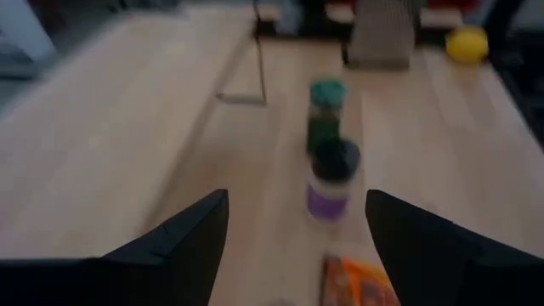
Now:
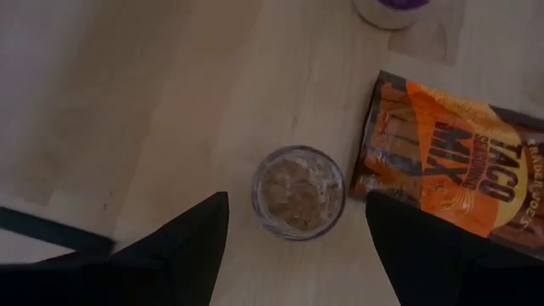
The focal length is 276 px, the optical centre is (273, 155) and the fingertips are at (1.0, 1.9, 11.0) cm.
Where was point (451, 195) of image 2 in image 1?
out of view
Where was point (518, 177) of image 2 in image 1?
out of view
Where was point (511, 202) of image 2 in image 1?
out of view
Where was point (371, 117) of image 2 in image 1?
[324, 283]
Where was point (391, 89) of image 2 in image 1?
[332, 265]
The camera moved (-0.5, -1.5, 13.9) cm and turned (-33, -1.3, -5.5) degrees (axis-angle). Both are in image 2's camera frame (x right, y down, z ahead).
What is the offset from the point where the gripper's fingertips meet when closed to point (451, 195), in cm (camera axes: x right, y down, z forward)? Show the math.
In image 1: out of view, so can't triangulate
Estimated depth ≈ 15.4 cm
Right of the camera = (x − centre x) × depth / focal length = (451 − 273) × 15.4 / 276 = 9.9 cm
Down from the camera = (y − centre y) × depth / focal length = (195 − 155) × 15.4 / 276 = 2.2 cm
From the fingertips = (right, down, depth) − fingertips = (9.9, 2.2, 15.4) − (1.0, 1.9, 11.0) = (8.9, 0.3, 4.4) cm
Would the fingertips close on that exact spot? no
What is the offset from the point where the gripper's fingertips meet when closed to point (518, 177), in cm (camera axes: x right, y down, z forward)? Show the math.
In image 1: out of view, so can't triangulate
Estimated depth ≈ 15.5 cm
Right of the camera = (x − centre x) × depth / focal length = (518 − 273) × 15.5 / 276 = 13.8 cm
Down from the camera = (y − centre y) × depth / focal length = (177 − 155) × 15.5 / 276 = 1.2 cm
From the fingertips = (right, down, depth) − fingertips = (13.8, 1.2, 15.5) − (1.0, 1.9, 11.0) = (12.8, -0.7, 4.5) cm
Would the fingertips close on that exact spot? no
